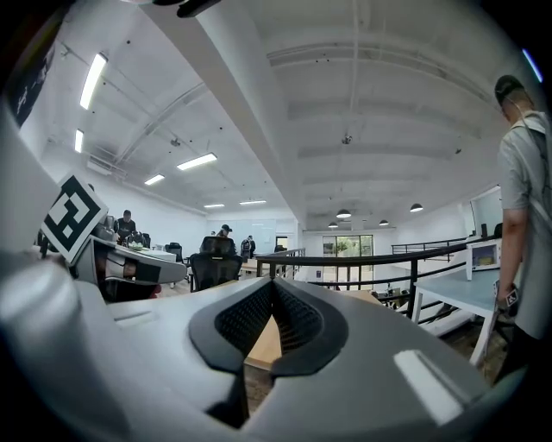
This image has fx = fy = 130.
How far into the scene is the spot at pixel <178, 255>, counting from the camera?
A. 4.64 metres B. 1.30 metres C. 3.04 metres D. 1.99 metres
C. 3.04 metres
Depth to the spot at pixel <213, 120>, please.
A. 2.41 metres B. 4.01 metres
A. 2.41 metres
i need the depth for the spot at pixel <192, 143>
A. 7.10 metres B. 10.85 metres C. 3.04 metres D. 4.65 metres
C. 3.04 metres
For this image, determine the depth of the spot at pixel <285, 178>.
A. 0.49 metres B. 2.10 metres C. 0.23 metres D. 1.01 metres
B. 2.10 metres
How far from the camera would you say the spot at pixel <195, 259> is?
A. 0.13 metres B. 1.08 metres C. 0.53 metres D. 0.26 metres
B. 1.08 metres
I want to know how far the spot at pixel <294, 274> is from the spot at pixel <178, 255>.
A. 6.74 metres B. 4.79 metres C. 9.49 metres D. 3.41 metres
D. 3.41 metres
